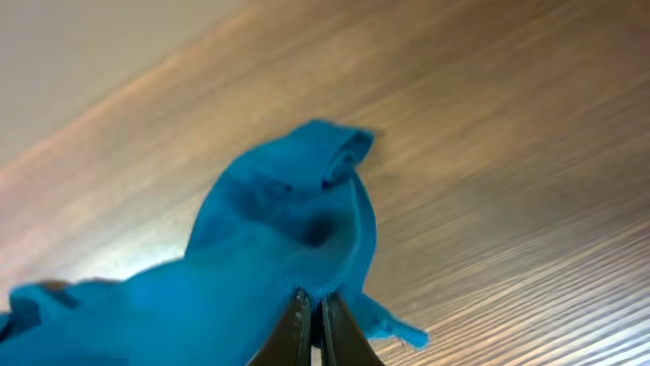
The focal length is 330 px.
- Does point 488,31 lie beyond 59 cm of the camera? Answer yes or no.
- no
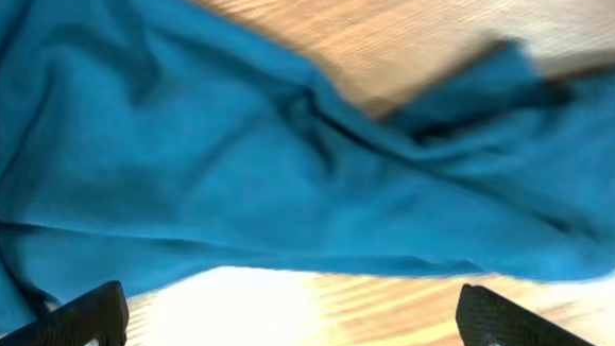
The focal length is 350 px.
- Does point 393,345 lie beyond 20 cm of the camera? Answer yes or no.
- yes
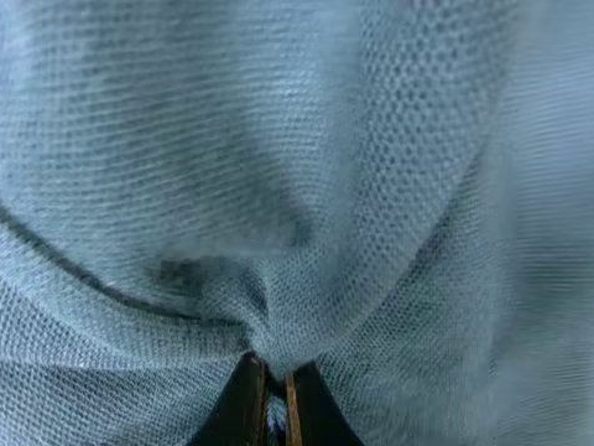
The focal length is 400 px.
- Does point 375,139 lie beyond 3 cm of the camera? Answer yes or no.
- yes
